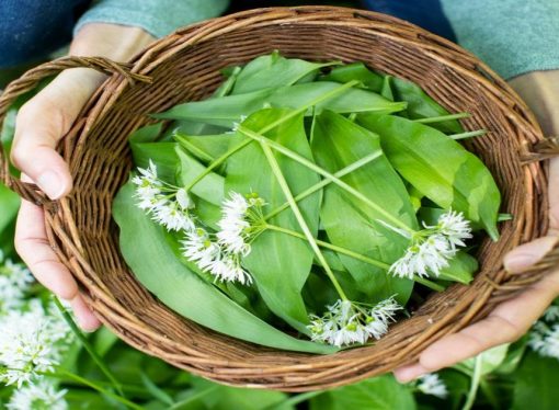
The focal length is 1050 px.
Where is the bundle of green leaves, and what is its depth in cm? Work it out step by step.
Position in the image: (304, 204)
Edges: (116, 217), (498, 191)
Apparent size = √((498 − 116)² + (217 − 191)²) = 383 px
True size ≈ 25.4 cm
Distance from the camera = focal length × true size / apparent size = 1050 × 25.4 / 383 = 69.6 cm
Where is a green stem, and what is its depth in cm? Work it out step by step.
Position in the image: (352, 254)
Edges: (266, 224), (442, 287)
Apparent size = √((442 − 266)² + (287 − 224)²) = 187 px
True size ≈ 12.1 cm
Distance from the camera = focal length × true size / apparent size = 1050 × 12.1 / 187 = 67.9 cm
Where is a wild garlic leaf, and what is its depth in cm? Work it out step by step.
Position in the image: (281, 101)
Edges: (153, 114), (403, 103)
Apparent size = √((403 − 153)² + (114 − 103)²) = 250 px
True size ≈ 17.5 cm
Distance from the camera = focal length × true size / apparent size = 1050 × 17.5 / 250 = 73.5 cm
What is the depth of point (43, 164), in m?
0.649
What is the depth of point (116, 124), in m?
0.732
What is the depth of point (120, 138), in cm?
74.2
